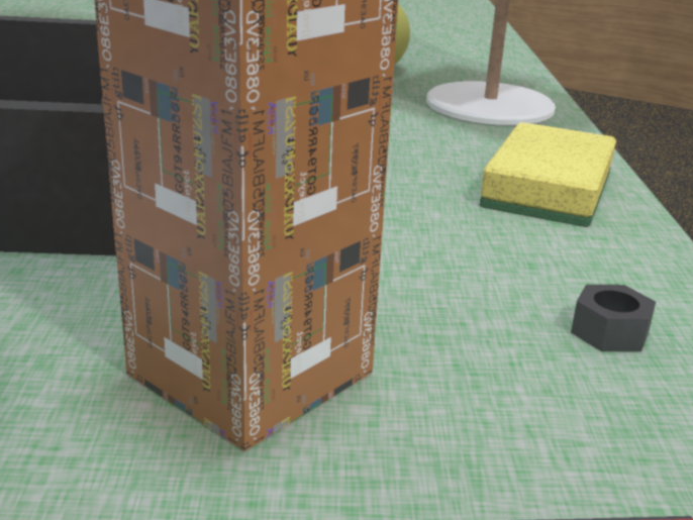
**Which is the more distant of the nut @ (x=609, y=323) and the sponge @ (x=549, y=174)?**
sponge

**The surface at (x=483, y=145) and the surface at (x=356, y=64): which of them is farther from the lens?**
surface at (x=483, y=145)

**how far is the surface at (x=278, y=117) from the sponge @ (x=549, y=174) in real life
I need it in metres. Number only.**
0.278

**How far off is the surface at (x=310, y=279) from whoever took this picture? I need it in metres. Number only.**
0.307

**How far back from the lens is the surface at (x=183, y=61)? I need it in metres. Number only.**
0.266

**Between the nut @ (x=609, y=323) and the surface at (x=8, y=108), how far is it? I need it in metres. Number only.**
0.291

